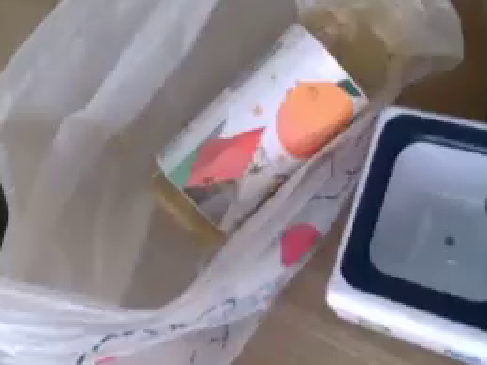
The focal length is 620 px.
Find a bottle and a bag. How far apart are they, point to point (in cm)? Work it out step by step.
Bottle: at (339, 53), depth ≈ 33.2 cm
Bag: at (79, 343), depth ≈ 30.4 cm
Difference in the image plane ≈ 20.3 cm
Depth difference = 33.2 − 30.4 = 2.8 cm
Straight-line distance = √(difference in the image plane² + depth difference²) = √(20.3² + 2.8²) = 20.5 cm
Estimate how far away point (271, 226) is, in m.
0.305
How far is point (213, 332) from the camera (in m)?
0.335
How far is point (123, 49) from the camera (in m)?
0.381
